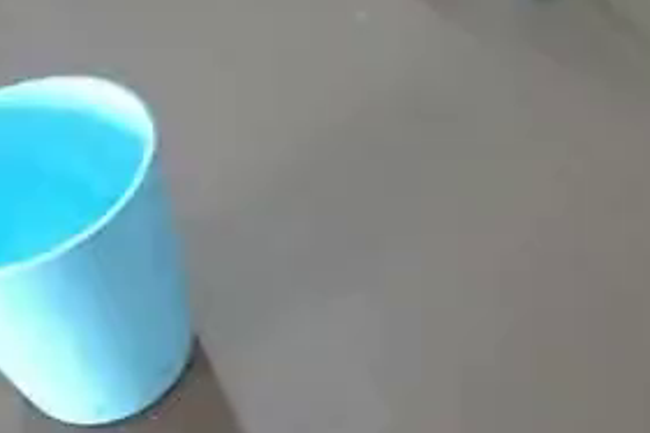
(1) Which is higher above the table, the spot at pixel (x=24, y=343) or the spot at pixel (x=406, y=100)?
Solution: The spot at pixel (x=24, y=343).
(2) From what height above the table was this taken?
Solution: 223 millimeters.
